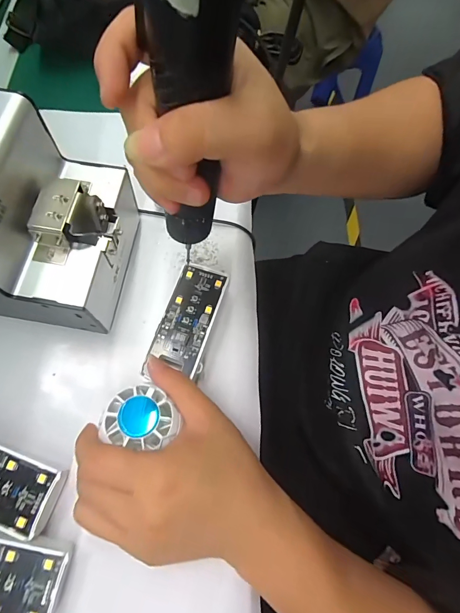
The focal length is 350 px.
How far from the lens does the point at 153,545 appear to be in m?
0.220

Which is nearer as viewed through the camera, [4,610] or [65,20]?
[4,610]

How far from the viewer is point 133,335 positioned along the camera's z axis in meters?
0.317

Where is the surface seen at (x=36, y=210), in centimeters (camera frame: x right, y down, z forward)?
(-13.9, -7.0, 23.0)

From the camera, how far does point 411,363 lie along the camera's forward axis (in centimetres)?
31.5

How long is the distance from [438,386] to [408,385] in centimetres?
2.6

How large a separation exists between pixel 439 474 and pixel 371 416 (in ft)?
0.226

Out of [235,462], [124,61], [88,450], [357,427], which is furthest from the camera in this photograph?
[357,427]

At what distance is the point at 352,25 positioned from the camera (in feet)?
2.509

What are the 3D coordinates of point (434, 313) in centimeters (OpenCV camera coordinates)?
(15.2, 0.3, 28.5)

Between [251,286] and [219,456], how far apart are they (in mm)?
156

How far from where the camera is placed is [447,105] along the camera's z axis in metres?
0.298

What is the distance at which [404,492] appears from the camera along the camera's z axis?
0.304m

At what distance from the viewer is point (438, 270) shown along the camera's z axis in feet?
0.900

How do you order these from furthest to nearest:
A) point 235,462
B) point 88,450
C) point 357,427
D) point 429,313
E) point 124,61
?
point 357,427 > point 429,313 > point 235,462 > point 88,450 > point 124,61

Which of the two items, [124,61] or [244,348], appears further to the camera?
[244,348]

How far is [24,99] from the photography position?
0.210 metres

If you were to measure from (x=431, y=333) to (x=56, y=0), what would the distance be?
53.1 cm

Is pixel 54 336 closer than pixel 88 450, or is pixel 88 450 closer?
pixel 88 450

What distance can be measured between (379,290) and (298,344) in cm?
12.7

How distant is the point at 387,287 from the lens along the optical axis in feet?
1.055

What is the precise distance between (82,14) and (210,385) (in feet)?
1.514

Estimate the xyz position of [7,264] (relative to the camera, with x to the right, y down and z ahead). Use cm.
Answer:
(-16.5, -3.1, 23.8)
